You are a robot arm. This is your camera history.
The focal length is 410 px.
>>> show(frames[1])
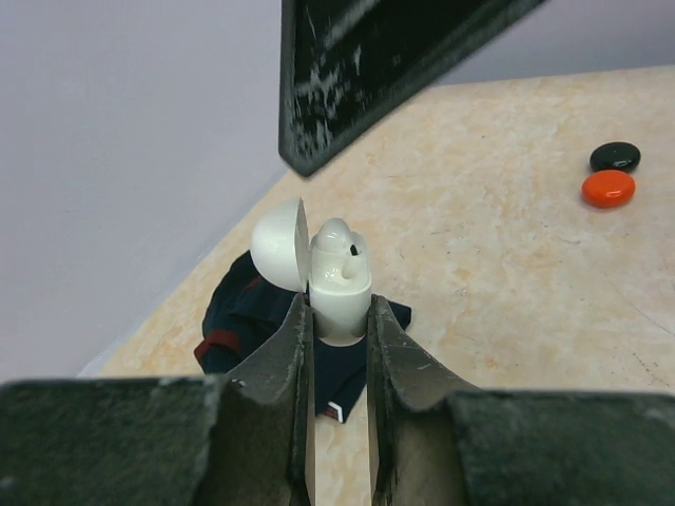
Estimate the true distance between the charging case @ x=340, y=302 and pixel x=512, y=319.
12.5 inches.
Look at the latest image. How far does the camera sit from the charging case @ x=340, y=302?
4.9 inches.
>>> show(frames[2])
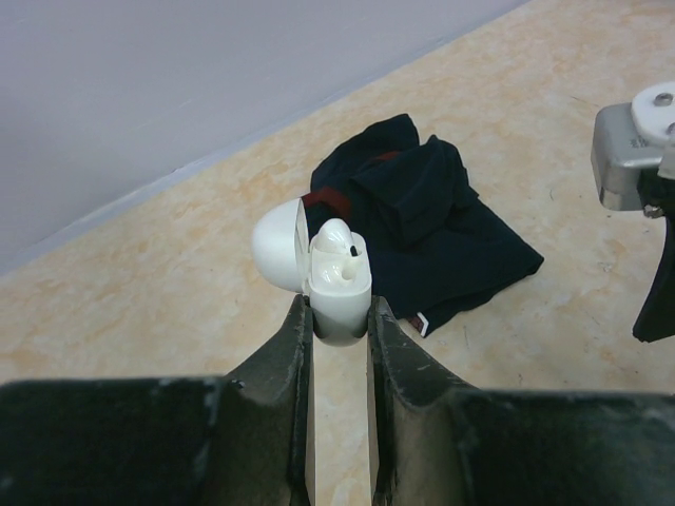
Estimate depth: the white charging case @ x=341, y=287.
4.9 inches.
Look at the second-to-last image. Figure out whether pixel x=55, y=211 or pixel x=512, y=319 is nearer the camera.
Pixel x=512, y=319.
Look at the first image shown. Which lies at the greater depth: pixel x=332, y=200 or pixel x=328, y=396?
Pixel x=332, y=200.
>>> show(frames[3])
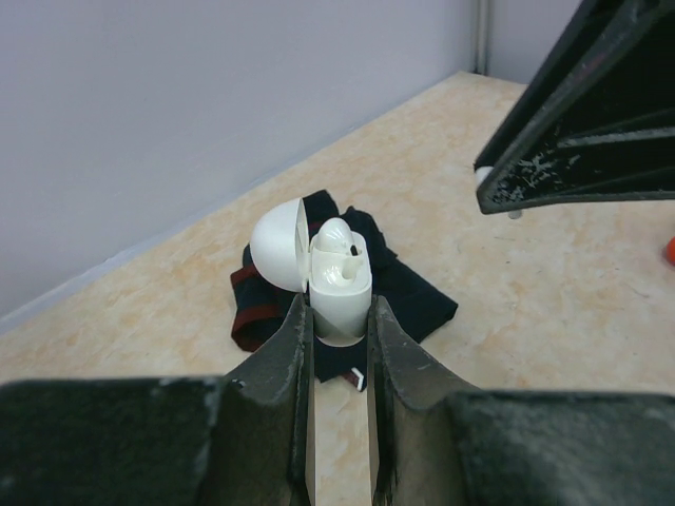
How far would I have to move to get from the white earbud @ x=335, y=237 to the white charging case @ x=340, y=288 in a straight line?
0.9 inches.
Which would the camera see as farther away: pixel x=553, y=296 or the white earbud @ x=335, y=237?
Pixel x=553, y=296.
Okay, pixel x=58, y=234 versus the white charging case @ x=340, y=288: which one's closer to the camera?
The white charging case @ x=340, y=288.
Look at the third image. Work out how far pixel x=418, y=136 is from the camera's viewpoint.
27.7 inches.
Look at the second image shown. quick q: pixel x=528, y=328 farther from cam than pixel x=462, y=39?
No.
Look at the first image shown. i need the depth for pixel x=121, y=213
23.5 inches.
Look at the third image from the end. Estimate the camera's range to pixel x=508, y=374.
14.1 inches.
